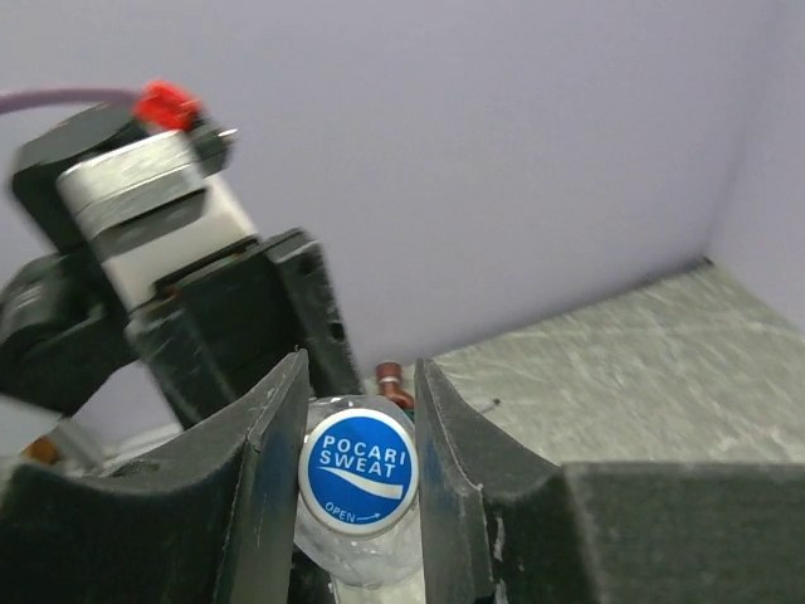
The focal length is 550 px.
> how much distance between gripper fingers and the red cap at pixel (167,107)
a: 12.3cm
b: 5.9cm
a
> Please estimate the fingertips' distance from the bottle cap at pixel (356,456).
a: 2.8cm
b: 4.7cm
c: 7.8cm
a
